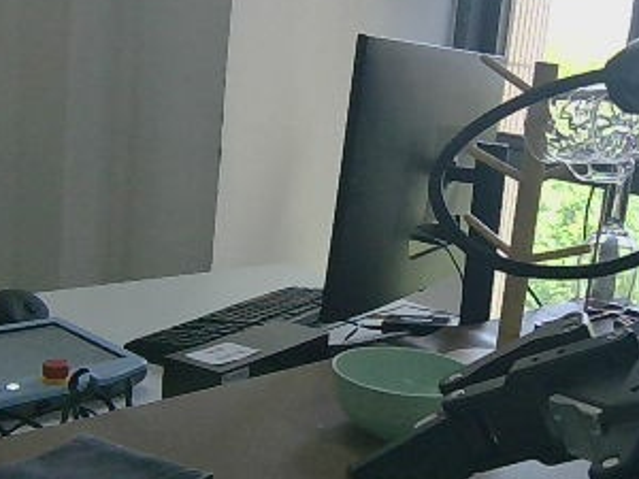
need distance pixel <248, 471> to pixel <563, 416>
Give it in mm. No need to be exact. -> about 519 millimeters
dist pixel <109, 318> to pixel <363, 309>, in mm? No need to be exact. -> about 494 millimeters
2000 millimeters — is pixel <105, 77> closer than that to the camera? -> no
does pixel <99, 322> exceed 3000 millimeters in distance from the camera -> no
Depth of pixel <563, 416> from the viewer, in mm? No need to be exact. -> about 290 millimeters
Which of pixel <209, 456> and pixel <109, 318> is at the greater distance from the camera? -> pixel <109, 318>
